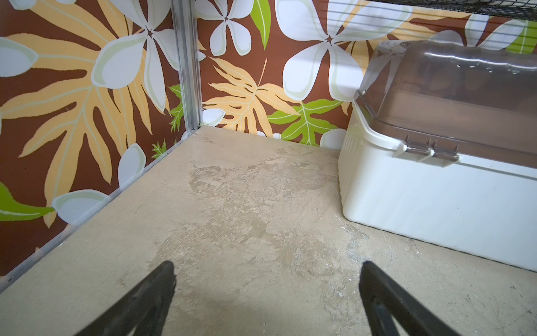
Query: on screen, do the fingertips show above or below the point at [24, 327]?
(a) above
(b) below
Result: a
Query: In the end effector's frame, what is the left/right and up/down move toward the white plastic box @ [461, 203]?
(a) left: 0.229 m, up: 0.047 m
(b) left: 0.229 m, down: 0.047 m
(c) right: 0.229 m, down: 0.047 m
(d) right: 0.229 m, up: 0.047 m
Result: c
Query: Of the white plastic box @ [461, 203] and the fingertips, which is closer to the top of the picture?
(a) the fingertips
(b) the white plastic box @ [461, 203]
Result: b
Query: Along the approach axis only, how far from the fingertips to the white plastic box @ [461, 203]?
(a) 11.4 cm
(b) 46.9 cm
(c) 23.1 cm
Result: a
